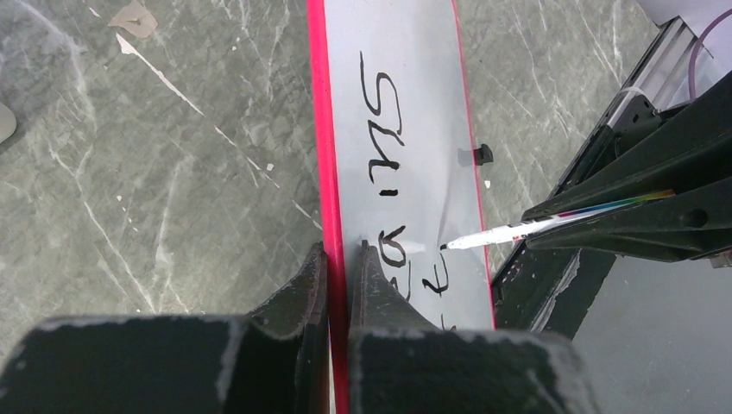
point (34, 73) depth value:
12 inches.
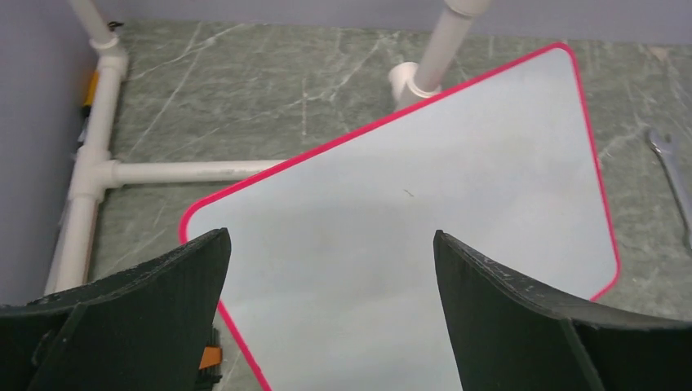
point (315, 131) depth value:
20 inches.
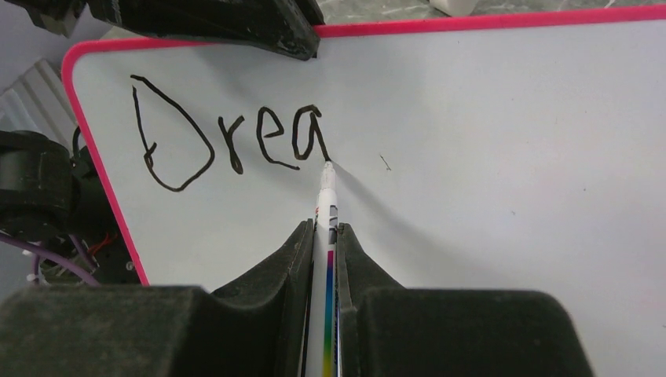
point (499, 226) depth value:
7 inches.
